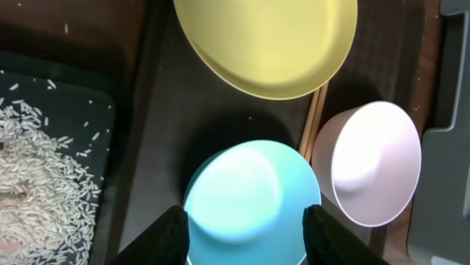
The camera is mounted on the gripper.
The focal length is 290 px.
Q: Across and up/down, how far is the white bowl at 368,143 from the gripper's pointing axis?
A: 13.9 cm right; 9.6 cm down
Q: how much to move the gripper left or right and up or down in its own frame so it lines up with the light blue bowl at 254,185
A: 1.0 cm right; 10.4 cm down
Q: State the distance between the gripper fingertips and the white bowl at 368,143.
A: About 26.7 cm
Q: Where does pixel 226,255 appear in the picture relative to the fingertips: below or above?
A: Below
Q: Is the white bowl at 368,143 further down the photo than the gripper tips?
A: No
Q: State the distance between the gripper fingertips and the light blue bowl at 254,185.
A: About 17.9 cm
